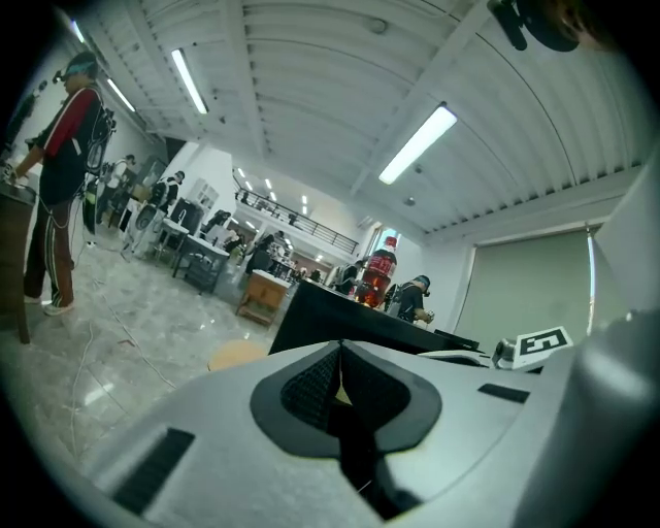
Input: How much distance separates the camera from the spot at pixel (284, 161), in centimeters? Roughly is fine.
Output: Roughly 259 cm.
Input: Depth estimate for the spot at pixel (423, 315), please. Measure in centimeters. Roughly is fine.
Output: 151 cm from the camera.
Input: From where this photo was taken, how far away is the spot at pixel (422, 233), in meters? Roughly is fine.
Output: Estimated at 2.96 m.
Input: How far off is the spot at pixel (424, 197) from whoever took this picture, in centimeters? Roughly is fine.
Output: It's about 215 cm away.
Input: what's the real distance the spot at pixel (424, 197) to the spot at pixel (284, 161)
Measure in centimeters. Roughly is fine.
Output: I'd say 257 cm.
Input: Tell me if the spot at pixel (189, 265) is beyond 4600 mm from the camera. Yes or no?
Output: no
